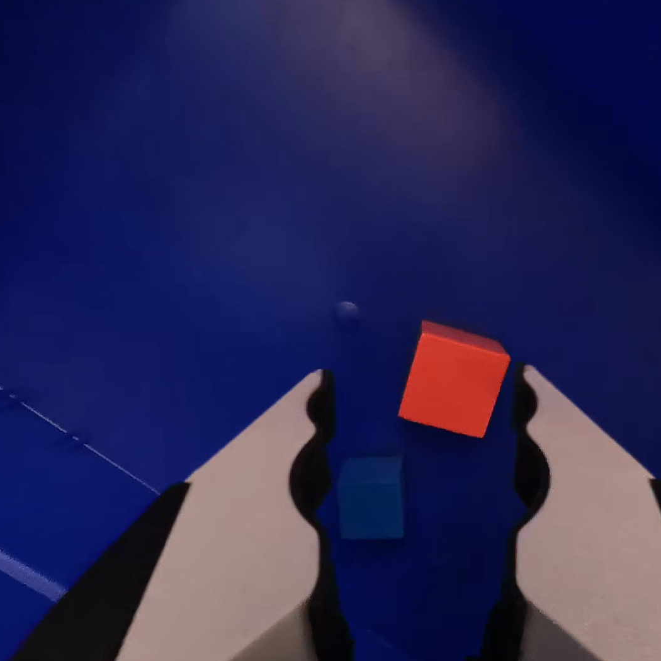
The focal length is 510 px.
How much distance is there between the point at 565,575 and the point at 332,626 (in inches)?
1.41

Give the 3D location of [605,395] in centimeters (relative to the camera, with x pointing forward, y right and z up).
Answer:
(15.2, 9.1, -2.1)

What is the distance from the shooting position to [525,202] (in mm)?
150

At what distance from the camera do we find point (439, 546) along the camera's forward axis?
170 millimetres

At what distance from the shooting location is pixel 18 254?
0.599 ft

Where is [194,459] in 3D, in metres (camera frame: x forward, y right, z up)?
(0.183, -0.045, -0.046)

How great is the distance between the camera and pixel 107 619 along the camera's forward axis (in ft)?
0.231

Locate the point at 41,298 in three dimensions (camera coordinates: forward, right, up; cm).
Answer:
(18.3, -8.7, 0.7)

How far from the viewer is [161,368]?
180 millimetres

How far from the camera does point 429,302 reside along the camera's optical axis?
160 millimetres

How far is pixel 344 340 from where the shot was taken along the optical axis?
0.167m

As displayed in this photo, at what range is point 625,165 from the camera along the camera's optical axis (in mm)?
143

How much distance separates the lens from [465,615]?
173mm
